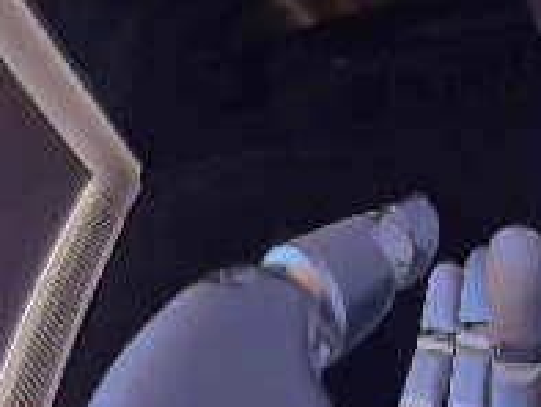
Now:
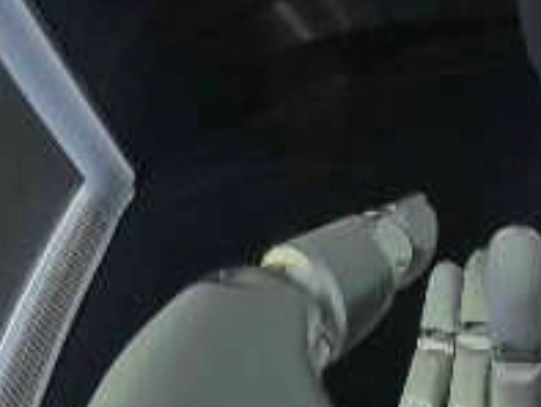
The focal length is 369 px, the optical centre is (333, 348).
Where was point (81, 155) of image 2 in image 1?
[86, 151]
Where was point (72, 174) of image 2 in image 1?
[79, 170]
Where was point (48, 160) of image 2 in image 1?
[53, 158]
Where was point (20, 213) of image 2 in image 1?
[27, 212]
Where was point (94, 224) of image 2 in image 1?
[103, 219]
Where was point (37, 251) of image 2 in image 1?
[44, 250]
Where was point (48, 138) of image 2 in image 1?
[52, 138]
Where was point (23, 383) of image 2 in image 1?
[34, 382]
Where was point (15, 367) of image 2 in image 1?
[25, 365]
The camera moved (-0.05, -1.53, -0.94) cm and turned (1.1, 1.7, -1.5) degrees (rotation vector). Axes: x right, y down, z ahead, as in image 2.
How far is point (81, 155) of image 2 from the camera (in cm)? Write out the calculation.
Same point in image 1: (86, 151)
Lens distortion: too large to triangulate
Depth by eye ≈ 136.9 cm
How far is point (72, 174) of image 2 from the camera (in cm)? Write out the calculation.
Same point in image 1: (79, 170)
Lens distortion: too large to triangulate
Depth by eye ≈ 135.1 cm
